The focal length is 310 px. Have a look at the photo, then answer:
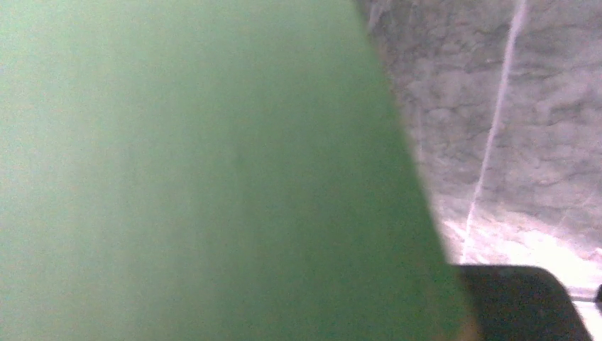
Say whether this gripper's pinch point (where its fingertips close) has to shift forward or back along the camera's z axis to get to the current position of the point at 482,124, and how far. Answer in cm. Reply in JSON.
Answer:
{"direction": "back", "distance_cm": 2.5}

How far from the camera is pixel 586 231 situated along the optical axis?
0.345 feet

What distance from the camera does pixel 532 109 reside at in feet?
0.33

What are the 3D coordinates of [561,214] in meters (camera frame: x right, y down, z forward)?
(0.093, 0.016, 0.111)

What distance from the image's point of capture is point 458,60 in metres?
0.12

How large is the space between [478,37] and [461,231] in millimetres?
116

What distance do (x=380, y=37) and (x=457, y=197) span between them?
9.5cm

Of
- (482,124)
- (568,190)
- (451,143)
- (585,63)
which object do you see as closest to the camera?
(585,63)

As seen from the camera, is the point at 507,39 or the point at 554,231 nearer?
the point at 507,39

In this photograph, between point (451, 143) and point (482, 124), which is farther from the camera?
point (451, 143)

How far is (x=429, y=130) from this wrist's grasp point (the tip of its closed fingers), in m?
0.08

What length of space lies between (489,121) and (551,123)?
0.079 ft

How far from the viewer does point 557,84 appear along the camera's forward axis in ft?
0.30

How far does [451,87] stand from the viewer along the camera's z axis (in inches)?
5.11

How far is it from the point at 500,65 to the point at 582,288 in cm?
9.3

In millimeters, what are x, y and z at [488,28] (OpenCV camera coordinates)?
(61, -47, 102)

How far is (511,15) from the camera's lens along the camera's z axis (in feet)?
0.30

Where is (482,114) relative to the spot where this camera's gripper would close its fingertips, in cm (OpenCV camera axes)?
(7.6, -4.0, -2.7)

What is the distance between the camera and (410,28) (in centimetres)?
13.5

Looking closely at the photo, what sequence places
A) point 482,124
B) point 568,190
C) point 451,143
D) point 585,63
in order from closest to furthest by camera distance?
1. point 585,63
2. point 568,190
3. point 482,124
4. point 451,143

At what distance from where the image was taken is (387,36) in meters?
0.15

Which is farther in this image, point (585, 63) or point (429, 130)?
point (429, 130)

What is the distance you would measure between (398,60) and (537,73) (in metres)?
0.07

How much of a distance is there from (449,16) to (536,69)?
37 millimetres

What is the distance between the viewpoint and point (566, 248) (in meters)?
0.12

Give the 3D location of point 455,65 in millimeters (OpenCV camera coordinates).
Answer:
(59, -42, 122)
